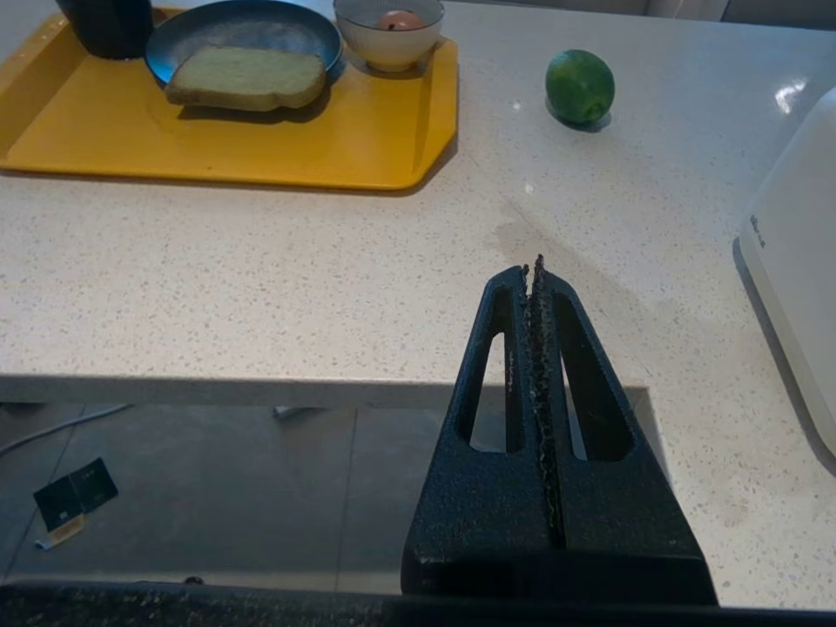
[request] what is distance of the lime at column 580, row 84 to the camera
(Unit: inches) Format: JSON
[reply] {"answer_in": 21.8}
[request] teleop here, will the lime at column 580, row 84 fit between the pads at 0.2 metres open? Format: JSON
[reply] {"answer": true}
